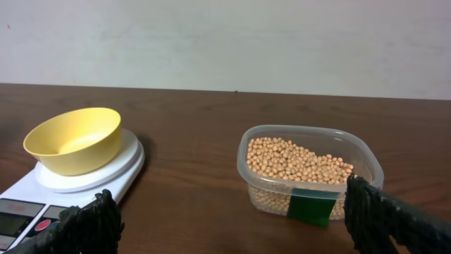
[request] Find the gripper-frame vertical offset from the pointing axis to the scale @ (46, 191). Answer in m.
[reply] down 0.131 m
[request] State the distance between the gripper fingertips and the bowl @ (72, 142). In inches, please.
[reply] 13.6 in
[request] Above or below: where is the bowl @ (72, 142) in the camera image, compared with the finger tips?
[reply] above
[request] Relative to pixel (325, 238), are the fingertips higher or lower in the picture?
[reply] higher
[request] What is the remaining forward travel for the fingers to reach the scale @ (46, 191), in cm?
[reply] 16.1 cm
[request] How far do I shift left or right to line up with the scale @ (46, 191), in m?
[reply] left 0.234 m
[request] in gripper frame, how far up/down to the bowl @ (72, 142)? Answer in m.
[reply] down 0.097 m
